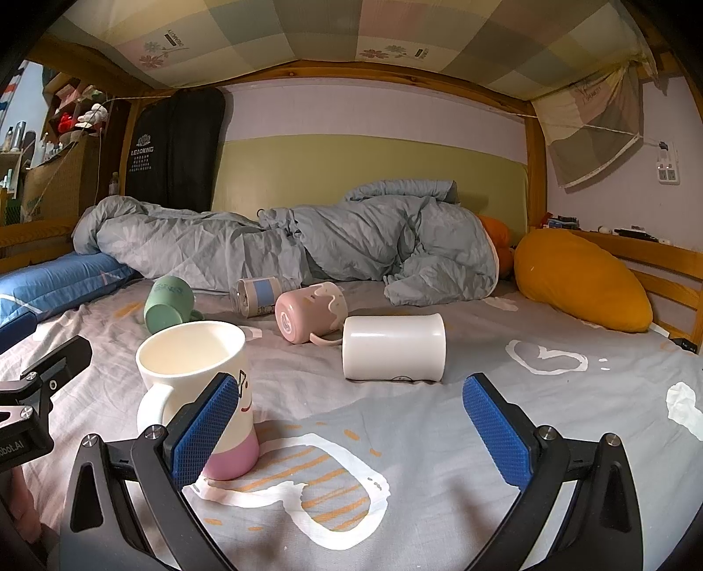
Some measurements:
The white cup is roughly 7 centimeters across.
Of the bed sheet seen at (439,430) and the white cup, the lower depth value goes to the bed sheet.
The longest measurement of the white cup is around 11 centimeters.
